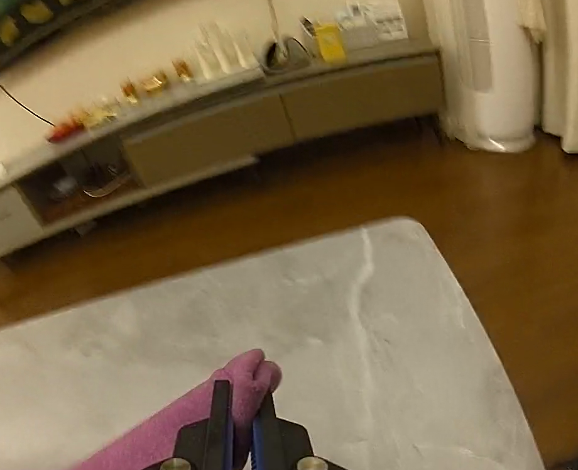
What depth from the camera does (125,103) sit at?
53.48 inches

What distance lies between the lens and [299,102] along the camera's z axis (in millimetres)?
1157

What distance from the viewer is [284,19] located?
130.2 centimetres

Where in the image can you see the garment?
[132,458]

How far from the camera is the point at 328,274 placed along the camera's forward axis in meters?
0.303

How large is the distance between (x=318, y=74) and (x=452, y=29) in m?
0.506

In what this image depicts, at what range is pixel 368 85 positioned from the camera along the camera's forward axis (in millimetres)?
1140

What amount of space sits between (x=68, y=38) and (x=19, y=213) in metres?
0.727

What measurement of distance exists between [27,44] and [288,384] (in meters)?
1.561

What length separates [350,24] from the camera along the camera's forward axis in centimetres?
116.1

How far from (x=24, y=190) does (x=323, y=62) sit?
1187mm

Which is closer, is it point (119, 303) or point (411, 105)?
point (119, 303)

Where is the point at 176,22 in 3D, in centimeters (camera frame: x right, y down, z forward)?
(-38.6, -80.8, 126.6)

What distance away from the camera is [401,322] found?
0.814 ft

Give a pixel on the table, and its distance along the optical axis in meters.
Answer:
(358, 326), 0.254 meters

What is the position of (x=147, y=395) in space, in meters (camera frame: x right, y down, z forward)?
(-0.098, 0.111, 0.243)

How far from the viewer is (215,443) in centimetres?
8.1

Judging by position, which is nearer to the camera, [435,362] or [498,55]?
[435,362]

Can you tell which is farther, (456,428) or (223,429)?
(456,428)
